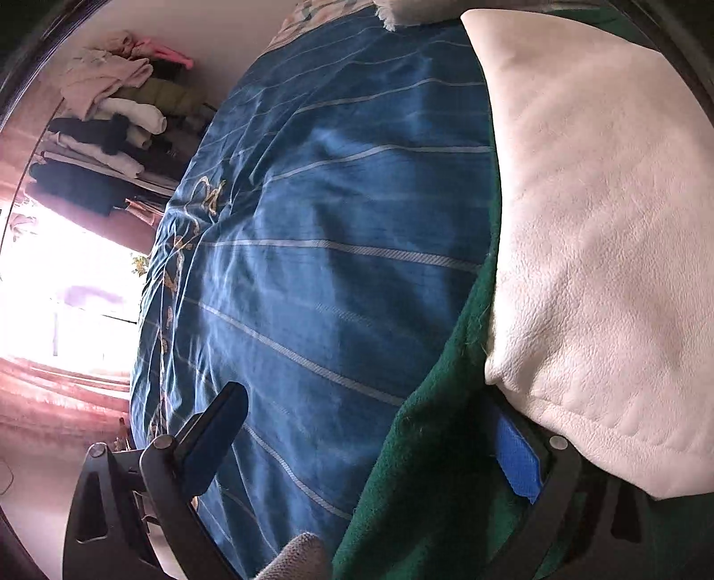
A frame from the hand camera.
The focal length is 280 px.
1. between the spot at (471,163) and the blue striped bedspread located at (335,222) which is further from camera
The blue striped bedspread located at (335,222)
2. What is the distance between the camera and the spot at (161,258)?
0.358 m
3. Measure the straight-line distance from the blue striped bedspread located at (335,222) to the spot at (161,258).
0.366 m
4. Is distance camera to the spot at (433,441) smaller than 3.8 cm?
No
